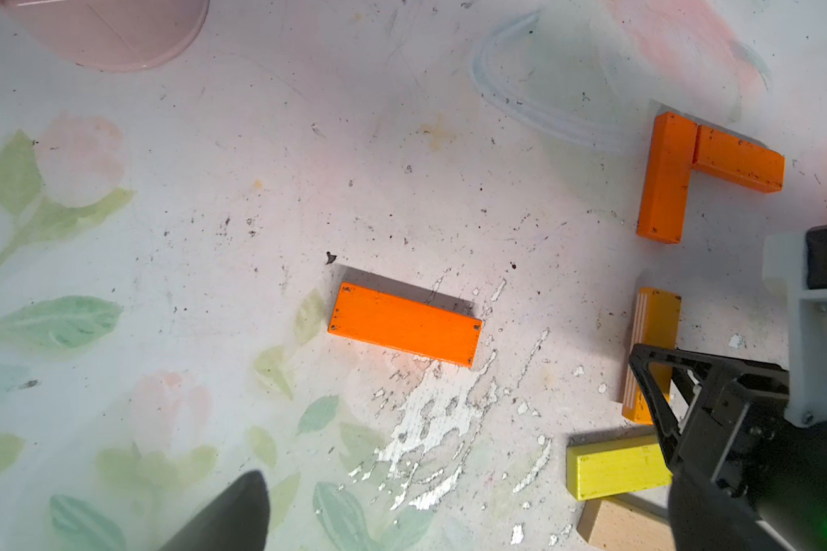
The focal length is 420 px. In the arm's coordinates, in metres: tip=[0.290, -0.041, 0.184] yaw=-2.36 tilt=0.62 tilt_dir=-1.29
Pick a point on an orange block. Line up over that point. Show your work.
Orange block: at (378, 318)
Where the gripper would land: (378, 347)
Offset right in the picture ≈ -0.001 m
Offset up in the picture ≈ 0.015 m
Picture right, in the arm's axes = (cos(yaw), sin(yaw)) = (cos(-2.36), sin(-2.36)) = (-0.710, -0.704)
Picture up, in the arm's axes = (-sin(yaw), cos(yaw)) = (0.704, -0.710)
Move = offset right × picture right + offset up × picture up = -0.001 × (-0.710, -0.704) + 0.015 × (0.704, -0.710) = (0.011, -0.010) m
Target = tip + move = (0.290, -0.041) + (0.011, -0.010) = (0.301, -0.051) m
Distance to move = √(0.011² + (-0.010)²) = 0.015 m
Already lined up (within 0.02 m)? 0.015 < 0.02, so yes
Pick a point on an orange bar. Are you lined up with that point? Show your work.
Orange bar: at (733, 159)
Where the gripper would land: (378, 347)
Offset right in the picture ≈ 0.272 m
Offset up in the picture ≈ 0.122 m
Picture right, in the arm's axes = (cos(yaw), sin(yaw)) = (cos(-2.36), sin(-2.36)) = (-0.710, -0.704)
Picture up, in the arm's axes = (-sin(yaw), cos(yaw)) = (0.704, -0.710)
Move = offset right × picture right + offset up × picture up = 0.272 × (-0.710, -0.704) + 0.122 × (0.704, -0.710) = (-0.107, -0.278) m
Target = tip + move = (0.290, -0.041) + (-0.107, -0.278) = (0.183, -0.319) m
Distance to move = √((-0.107)² + (-0.278)²) = 0.298 m
Lined up (within 0.02 m)? 0.298 ≥ 0.02, so no
